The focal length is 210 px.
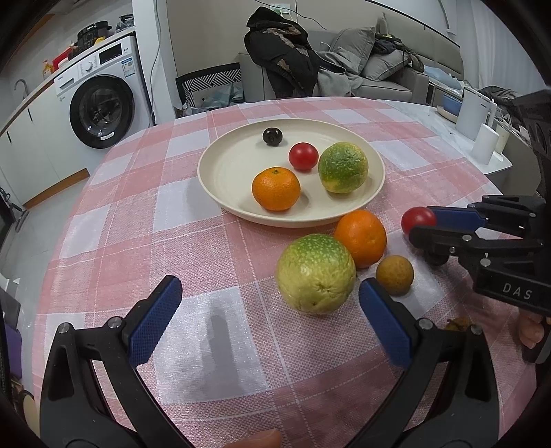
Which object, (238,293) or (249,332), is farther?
(238,293)

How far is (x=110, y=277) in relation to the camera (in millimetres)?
170

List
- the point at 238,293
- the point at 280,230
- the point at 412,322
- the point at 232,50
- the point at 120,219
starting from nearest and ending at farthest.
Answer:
the point at 412,322 → the point at 238,293 → the point at 280,230 → the point at 120,219 → the point at 232,50

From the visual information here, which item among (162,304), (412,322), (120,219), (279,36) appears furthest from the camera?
(279,36)

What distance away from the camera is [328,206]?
0.220 meters

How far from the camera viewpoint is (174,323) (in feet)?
0.470

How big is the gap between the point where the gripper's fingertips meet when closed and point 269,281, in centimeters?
4.3

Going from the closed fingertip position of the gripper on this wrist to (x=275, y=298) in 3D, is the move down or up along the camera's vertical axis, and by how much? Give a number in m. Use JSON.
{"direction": "down", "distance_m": 0.030}

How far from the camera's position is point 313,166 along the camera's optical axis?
254mm

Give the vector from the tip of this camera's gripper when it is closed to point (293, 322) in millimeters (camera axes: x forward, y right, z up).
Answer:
(13, 18, -44)

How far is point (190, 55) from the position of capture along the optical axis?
58.41 inches

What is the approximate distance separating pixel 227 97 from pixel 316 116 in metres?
1.806

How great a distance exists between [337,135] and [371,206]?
0.452 feet

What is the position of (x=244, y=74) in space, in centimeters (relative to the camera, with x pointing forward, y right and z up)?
(155.2, -22.0, 123.9)

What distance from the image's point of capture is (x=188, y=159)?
0.315 metres

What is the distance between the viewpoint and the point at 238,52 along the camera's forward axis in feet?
5.276

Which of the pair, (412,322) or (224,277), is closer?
(412,322)

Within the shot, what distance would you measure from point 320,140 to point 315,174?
0.284ft

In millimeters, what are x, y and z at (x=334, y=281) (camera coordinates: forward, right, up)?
(115, 38, -37)

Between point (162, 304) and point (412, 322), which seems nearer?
point (412, 322)

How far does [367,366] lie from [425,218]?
0.433 feet

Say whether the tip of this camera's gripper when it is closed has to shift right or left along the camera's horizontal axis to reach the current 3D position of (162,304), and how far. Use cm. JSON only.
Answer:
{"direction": "left", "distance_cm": 5.1}

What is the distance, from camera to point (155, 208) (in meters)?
0.238

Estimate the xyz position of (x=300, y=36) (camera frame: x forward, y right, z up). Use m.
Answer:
(1.063, 0.215, 1.244)

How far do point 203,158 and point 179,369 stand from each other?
0.233 m

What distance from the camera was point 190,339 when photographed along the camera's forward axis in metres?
0.134

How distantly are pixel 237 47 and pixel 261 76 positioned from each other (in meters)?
1.022
